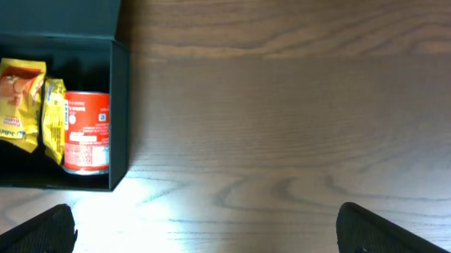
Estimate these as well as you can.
Question: To hide the part of the box near (31, 17), which half of the photo should you cover, the right or left?
Answer: left

Question: Which side border of the image, right or left, has more space between it and the box near (31, 17)?
Answer: right

Question: Would a gripper nudging the yellow cracker packet near (54, 116) straight to the image's closest side edge push it left or right?
Answer: left

Question: For a person standing where the camera is and facing the same way, which hand, left or right, is farther from the yellow cracker packet near (54, 116)?
Answer: right

